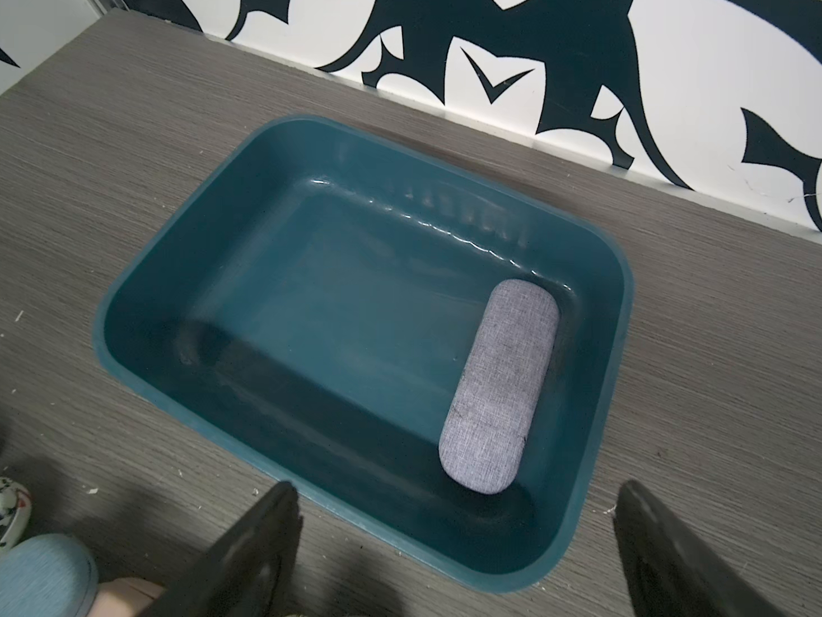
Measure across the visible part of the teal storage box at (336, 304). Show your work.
Physical size ~ 34.4 cm
Edge pixels: (170, 218), (600, 441)
Size in pixels = sqrt((600 - 170)**2 + (441 - 218)**2) = 484 px
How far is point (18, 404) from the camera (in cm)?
30.8
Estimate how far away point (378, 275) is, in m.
0.351
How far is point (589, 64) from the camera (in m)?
0.379
